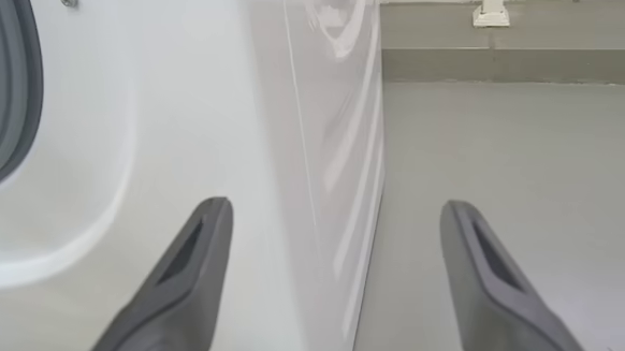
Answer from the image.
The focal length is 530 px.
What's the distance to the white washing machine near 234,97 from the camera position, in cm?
About 24.5 cm

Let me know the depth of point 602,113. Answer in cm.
About 83.1 cm

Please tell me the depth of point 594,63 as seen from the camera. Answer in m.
About 0.880 m

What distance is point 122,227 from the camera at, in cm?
About 32.2 cm

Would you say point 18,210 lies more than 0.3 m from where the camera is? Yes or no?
Yes

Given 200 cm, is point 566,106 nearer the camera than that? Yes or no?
Yes

